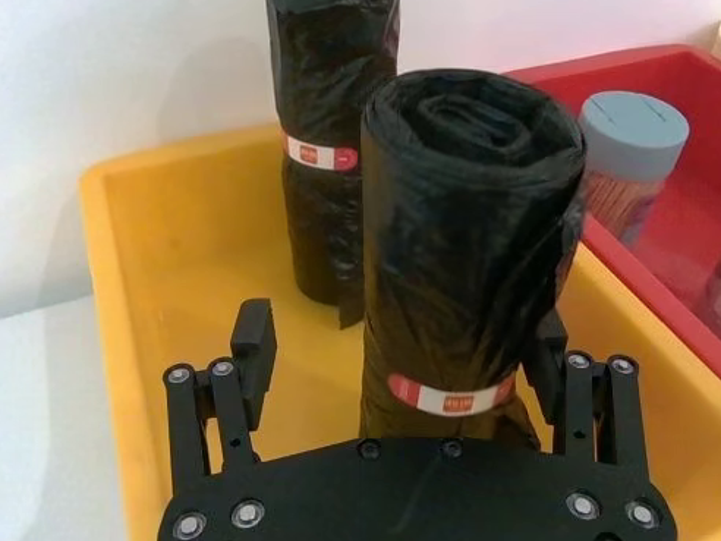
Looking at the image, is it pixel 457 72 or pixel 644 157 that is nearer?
pixel 457 72

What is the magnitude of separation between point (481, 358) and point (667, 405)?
8.2cm

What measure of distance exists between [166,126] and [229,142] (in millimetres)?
29

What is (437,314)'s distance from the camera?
132 mm

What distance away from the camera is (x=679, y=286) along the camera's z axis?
1.003 feet

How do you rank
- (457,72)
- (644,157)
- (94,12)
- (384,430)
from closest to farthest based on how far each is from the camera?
(457,72) → (384,430) → (94,12) → (644,157)

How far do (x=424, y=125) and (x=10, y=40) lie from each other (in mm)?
183

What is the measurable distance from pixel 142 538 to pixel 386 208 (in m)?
0.10

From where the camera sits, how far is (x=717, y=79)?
33.7 cm

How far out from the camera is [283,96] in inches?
8.44

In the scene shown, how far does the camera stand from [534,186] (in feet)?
0.34

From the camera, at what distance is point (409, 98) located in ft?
0.40

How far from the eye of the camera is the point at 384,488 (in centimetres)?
10.7

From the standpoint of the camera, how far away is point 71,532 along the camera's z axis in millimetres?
214

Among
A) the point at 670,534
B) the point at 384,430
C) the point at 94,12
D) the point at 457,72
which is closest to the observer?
the point at 670,534

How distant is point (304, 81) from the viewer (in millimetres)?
203

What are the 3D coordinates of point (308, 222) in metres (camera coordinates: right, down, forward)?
(-0.022, -0.021, 0.250)

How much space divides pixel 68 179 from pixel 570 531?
0.25 m

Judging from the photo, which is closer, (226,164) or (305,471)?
(305,471)

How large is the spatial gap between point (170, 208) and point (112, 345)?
9.9 cm

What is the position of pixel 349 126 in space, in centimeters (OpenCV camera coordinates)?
(-0.4, -5.4, 21.6)

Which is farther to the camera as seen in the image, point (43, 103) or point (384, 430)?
point (43, 103)

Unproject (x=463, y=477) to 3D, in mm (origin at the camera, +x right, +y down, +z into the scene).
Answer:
(19, 39, 109)
